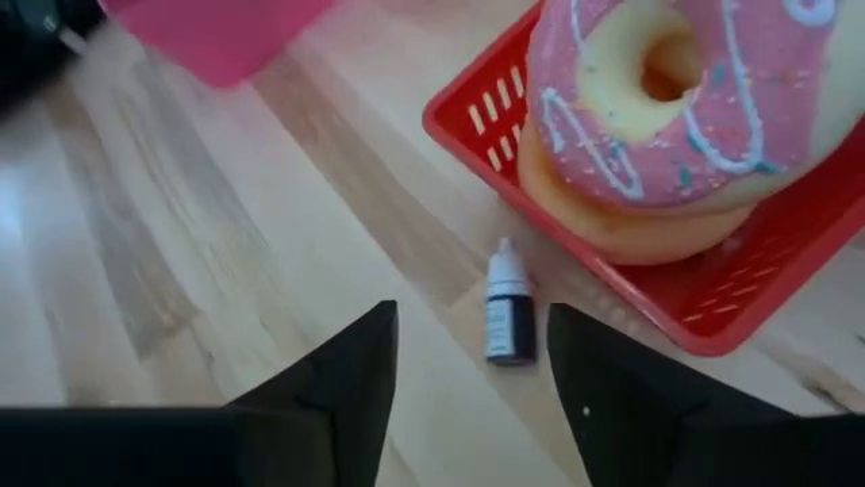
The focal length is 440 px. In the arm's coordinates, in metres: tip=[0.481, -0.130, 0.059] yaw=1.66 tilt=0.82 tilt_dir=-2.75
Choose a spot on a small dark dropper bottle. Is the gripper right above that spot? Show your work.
Small dark dropper bottle: pixel (510, 321)
Where the gripper would land: (507, 357)
Error right in the picture ≈ 0.001 m
Error up in the picture ≈ 0.013 m
Picture right, in the arm's axes = (cos(yaw), sin(yaw)) = (cos(1.66), sin(1.66)) = (-0.089, 0.996)
Picture up, in the arm's axes = (-sin(yaw), cos(yaw)) = (-0.996, -0.089)
Move = error right × picture right + error up × picture up = 0.001 × (-0.089, 0.996) + 0.013 × (-0.996, -0.089) = (-0.013, 0.000) m
Target = tip + move = (0.481, -0.130) + (-0.013, 0.000) = (0.468, -0.130) m
Distance to move = √((-0.013)² + 0.000²) = 0.013 m
Lined up (within 0.02 m)? 0.013 < 0.02, so yes
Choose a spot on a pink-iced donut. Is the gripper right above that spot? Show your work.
Pink-iced donut: pixel (671, 115)
Where the gripper would land: (507, 357)
Error right in the picture ≈ 0.054 m
Error up in the picture ≈ 0.050 m
Picture right, in the arm's axes = (cos(yaw), sin(yaw)) = (cos(1.66), sin(1.66)) = (-0.089, 0.996)
Picture up, in the arm's axes = (-sin(yaw), cos(yaw)) = (-0.996, -0.089)
Move = error right × picture right + error up × picture up = 0.054 × (-0.089, 0.996) + 0.050 × (-0.996, -0.089) = (-0.055, 0.049) m
Target = tip + move = (0.481, -0.130) + (-0.055, 0.049) = (0.426, -0.081) m
Distance to move = √((-0.055)² + 0.049²) = 0.074 m
Lined up (within 0.02 m)? 0.074 ≥ 0.02, so no
